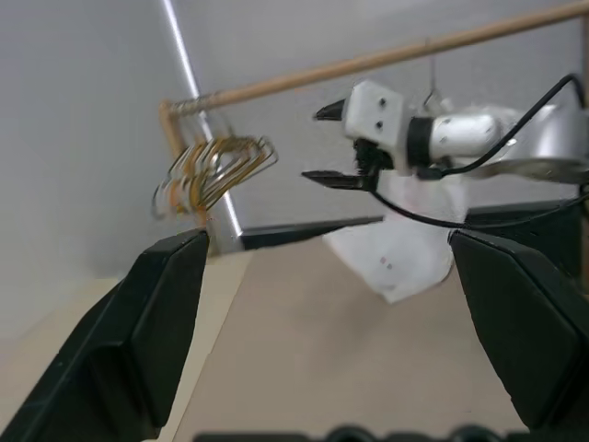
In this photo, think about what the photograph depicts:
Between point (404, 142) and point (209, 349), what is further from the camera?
point (209, 349)

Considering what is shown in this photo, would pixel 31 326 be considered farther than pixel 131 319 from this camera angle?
Yes

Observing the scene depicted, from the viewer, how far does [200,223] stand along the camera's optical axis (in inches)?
29.61

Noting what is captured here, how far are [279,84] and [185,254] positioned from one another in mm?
660

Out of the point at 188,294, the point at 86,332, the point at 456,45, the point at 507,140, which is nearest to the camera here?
the point at 86,332

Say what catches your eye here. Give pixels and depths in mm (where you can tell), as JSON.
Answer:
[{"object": "white shorts", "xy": [391, 261], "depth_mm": 559}, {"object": "wooden rod", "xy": [368, 60], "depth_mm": 636}, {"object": "wire hanger", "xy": [431, 81]}]

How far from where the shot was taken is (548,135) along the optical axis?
296 mm

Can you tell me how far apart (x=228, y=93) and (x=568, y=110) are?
1.780ft

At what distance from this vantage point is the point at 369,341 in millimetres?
404

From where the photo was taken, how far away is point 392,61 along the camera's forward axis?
624mm

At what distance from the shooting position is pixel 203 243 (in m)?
0.099

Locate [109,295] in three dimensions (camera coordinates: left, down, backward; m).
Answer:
(0.034, 0.014, -0.068)

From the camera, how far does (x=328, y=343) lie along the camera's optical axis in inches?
16.50

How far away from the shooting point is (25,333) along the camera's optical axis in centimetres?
62.3

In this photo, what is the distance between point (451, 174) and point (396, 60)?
14.10 inches

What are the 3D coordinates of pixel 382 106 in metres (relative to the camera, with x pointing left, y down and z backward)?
(-0.082, -0.107, -0.336)

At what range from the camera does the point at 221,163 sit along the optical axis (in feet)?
2.343

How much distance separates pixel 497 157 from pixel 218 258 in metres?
0.554
